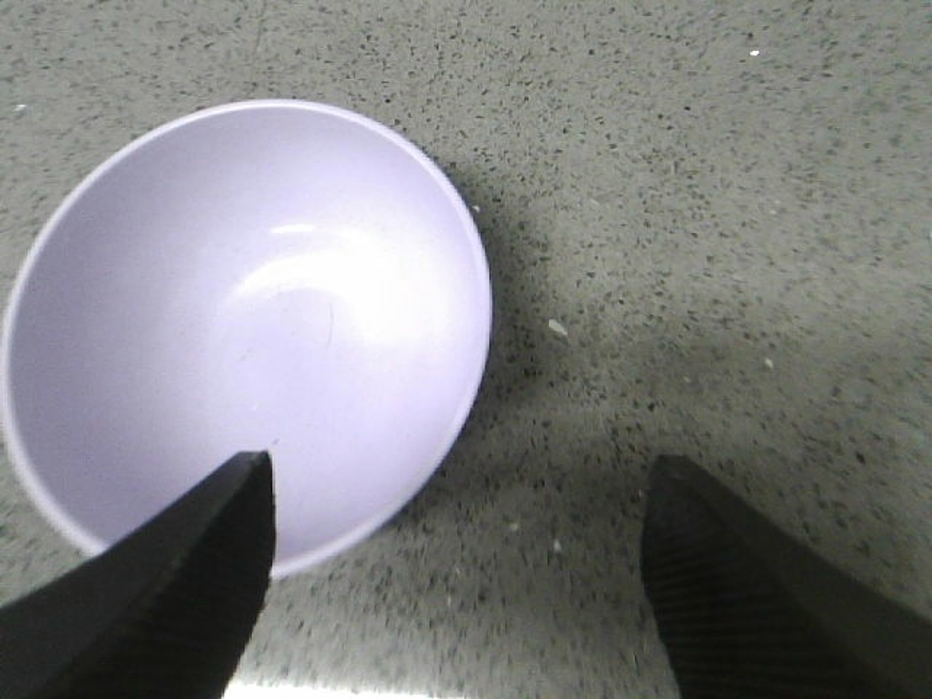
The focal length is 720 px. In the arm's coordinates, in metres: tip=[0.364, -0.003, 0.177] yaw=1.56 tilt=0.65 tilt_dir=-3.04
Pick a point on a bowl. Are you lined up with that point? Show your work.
Bowl: pixel (249, 312)
Spot straight below the gripper: (486, 517)
Error right in the image ≈ -0.081 m
Error up in the image ≈ 0.066 m
Image right, in the arm's axes = (cos(yaw), sin(yaw)) = (cos(1.56), sin(1.56)) = (0.011, 1.000)
Image up, in the arm's axes = (-sin(yaw), cos(yaw)) = (-1.000, 0.011)
Move = error right · image right + error up · image up = -0.081 · (0.011, 1.000) + 0.066 · (-1.000, 0.011) = (-0.067, -0.080) m
Target = tip + move = (0.364, -0.003) + (-0.067, -0.080) = (0.297, -0.083) m
Length of the move = √((-0.067)² + (-0.080)²) = 0.104 m
Lined up (within 0.02 m)? 0.104 ≥ 0.02, so no
